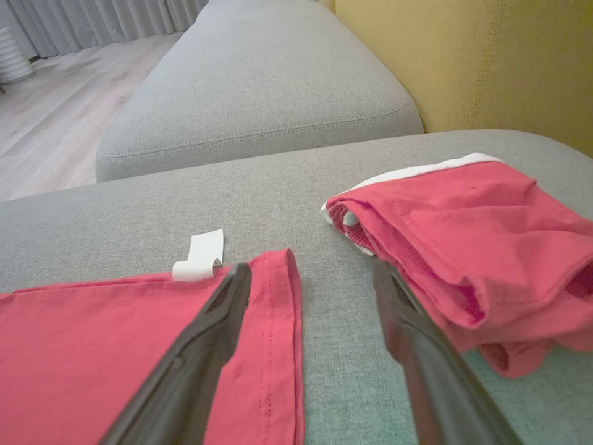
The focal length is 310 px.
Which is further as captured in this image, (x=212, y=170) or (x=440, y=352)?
(x=212, y=170)

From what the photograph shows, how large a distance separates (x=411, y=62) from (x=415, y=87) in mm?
50

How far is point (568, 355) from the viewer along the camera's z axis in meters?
0.142

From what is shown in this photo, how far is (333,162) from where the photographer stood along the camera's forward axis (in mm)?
312

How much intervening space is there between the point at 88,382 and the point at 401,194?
0.201 metres

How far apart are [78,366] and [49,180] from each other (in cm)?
132.9

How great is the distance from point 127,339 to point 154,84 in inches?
24.41

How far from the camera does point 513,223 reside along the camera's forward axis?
0.517 feet

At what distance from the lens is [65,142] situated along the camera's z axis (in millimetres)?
1427

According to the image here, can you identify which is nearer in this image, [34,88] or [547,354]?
[547,354]

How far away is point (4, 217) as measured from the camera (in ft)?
1.014

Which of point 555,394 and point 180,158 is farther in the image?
point 180,158

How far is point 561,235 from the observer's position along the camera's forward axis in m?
0.139

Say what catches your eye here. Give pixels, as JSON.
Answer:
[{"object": "white tag", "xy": [199, 253]}]

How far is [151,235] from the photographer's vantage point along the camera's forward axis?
0.244m

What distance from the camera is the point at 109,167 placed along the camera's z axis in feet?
1.593

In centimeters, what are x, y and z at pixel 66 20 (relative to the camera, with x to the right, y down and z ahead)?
(-220.7, -194.3, 302.2)

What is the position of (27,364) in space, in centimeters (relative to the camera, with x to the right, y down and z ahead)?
(-15.4, 8.1, 16.7)
